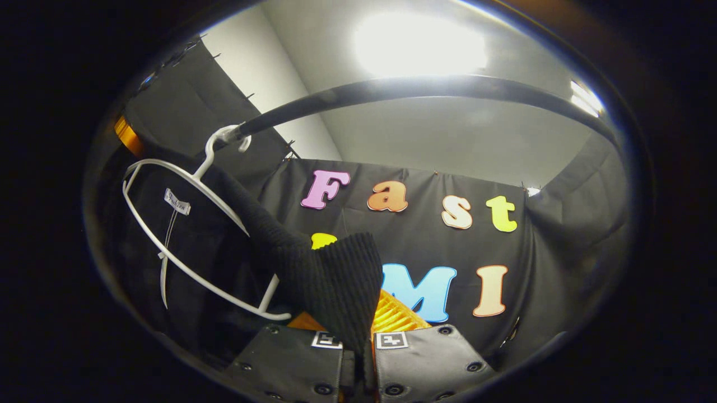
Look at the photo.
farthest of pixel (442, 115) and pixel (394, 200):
pixel (442, 115)
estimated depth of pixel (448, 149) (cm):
197
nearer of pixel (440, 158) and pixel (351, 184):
pixel (351, 184)
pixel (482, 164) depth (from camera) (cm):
194
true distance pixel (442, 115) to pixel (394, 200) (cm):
128
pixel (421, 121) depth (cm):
172
